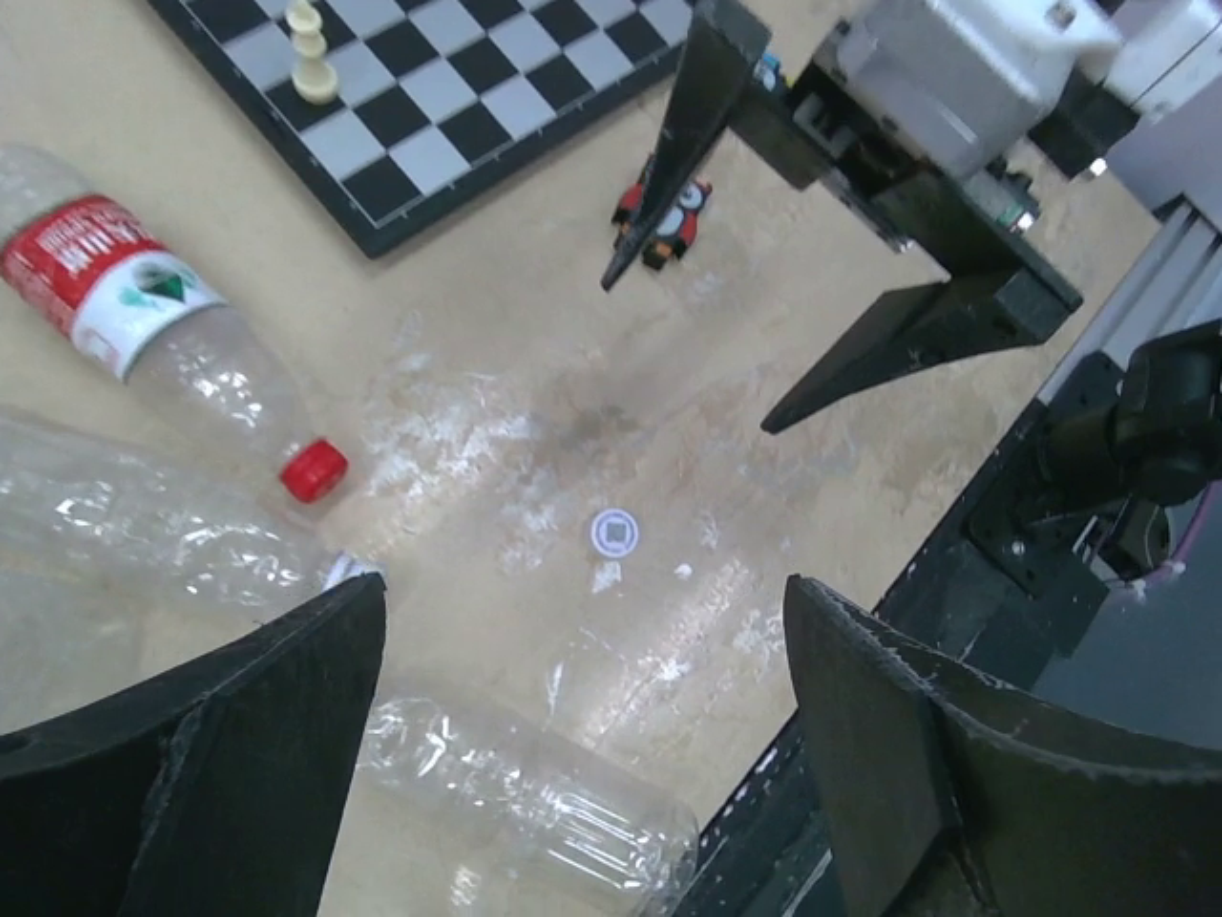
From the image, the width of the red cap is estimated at 3.1 cm.
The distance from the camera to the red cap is 37.3 cm.
